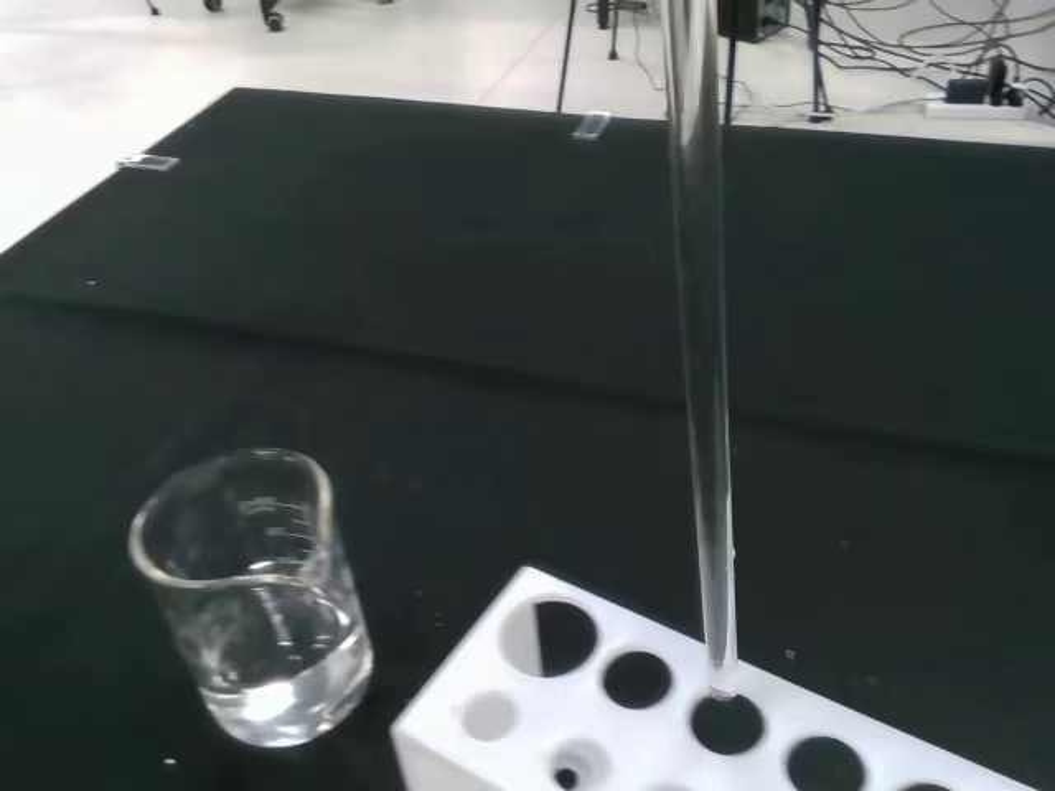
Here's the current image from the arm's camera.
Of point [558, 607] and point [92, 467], point [92, 467] is lower.
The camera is 34.7 cm above the table.
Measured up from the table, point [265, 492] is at 7.9 cm.
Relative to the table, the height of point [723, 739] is 8.8 cm.
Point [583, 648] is 8.3 cm above the table.
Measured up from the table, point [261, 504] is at 7.3 cm.
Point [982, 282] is 0.0 cm above the table.
